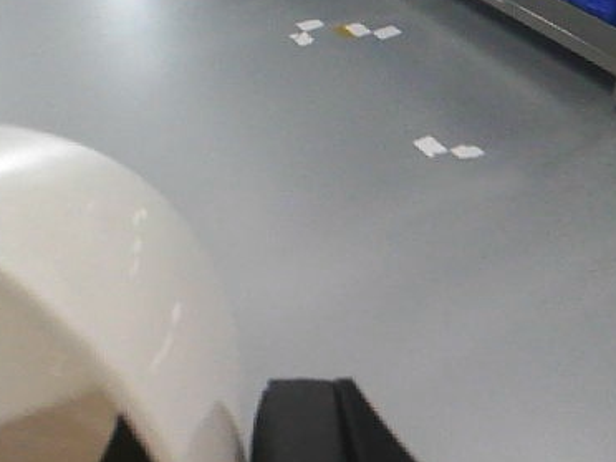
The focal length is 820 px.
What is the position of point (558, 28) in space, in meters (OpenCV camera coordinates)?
(0.554, -0.451, 1.867)

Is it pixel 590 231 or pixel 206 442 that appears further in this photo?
pixel 590 231

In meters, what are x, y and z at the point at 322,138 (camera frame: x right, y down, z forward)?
(0.030, -0.206, 1.802)

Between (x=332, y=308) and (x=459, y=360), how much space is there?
23.0cm

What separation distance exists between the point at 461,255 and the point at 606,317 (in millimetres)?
261

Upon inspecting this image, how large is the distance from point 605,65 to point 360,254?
713 millimetres

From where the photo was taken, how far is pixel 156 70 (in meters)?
2.040

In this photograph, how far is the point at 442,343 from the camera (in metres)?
1.366

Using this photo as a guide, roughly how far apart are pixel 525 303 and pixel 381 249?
10.65 inches

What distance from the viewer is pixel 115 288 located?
0.107 metres

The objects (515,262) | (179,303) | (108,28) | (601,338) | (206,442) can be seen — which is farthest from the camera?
(108,28)

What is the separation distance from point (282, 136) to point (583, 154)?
0.625 meters

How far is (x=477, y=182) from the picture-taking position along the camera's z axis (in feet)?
5.467

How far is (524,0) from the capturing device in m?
1.934

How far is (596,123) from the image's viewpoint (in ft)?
5.895

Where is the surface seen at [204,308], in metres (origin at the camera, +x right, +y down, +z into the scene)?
(-0.018, 0.013, 0.139)

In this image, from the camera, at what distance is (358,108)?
188.1 centimetres

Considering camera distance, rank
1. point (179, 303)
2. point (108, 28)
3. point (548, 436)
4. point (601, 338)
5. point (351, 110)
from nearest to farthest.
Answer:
1. point (179, 303)
2. point (548, 436)
3. point (601, 338)
4. point (351, 110)
5. point (108, 28)

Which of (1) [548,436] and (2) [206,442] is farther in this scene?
(1) [548,436]

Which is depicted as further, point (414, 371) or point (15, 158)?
point (414, 371)

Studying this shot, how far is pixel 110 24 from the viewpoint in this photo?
2.230m

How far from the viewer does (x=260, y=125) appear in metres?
1.849

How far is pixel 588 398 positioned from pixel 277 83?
1.047m
